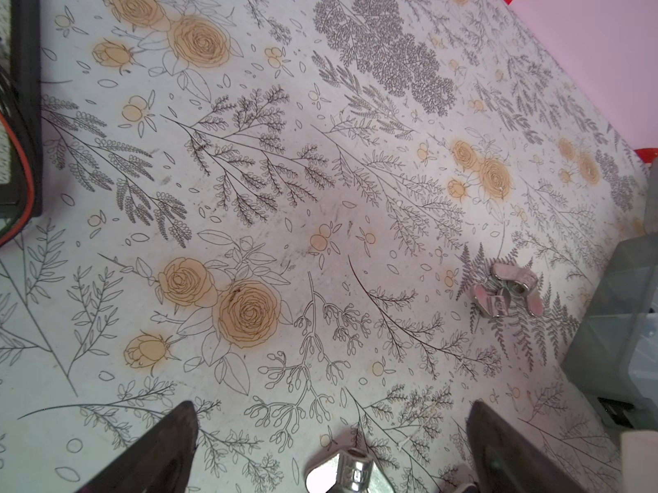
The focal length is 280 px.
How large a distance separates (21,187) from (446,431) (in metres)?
0.290

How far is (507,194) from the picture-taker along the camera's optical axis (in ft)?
0.929

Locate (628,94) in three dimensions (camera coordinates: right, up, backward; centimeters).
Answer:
(41.9, 19.9, -38.8)

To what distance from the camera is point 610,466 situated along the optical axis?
24.7 centimetres

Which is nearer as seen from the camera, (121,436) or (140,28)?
(121,436)

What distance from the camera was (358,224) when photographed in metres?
0.215

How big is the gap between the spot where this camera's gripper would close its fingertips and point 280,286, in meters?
0.103

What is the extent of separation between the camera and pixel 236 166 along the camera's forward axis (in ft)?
0.635

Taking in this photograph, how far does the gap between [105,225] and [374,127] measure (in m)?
0.204

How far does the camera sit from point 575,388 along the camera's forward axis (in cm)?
25.4

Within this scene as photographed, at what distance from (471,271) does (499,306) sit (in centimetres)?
3.5

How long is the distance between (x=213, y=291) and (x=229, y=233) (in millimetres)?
36

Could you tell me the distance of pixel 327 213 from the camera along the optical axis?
20.9 centimetres

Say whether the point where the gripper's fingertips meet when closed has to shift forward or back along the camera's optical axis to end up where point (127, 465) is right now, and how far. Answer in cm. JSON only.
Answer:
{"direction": "back", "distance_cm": 2.6}

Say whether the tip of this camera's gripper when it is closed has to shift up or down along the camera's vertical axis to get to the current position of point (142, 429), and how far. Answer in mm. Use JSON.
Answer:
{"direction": "down", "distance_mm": 35}

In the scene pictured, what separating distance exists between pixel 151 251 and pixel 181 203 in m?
0.032

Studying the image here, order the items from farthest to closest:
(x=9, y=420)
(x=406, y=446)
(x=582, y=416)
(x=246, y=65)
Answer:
(x=582, y=416), (x=246, y=65), (x=406, y=446), (x=9, y=420)

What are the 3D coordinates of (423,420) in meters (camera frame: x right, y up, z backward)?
(0.069, -0.120, -0.196)

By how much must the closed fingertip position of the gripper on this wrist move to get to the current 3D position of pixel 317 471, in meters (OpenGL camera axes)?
(-0.008, -0.071, -0.069)

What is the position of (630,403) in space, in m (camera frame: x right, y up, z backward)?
(0.245, -0.119, -0.214)

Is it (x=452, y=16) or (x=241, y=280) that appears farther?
(x=452, y=16)

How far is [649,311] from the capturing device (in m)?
0.244

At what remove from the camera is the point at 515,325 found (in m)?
0.247

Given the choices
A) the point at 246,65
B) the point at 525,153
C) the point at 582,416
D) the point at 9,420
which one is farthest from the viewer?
the point at 525,153

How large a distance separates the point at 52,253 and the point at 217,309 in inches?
3.43

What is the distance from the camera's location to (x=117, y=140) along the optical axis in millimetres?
173
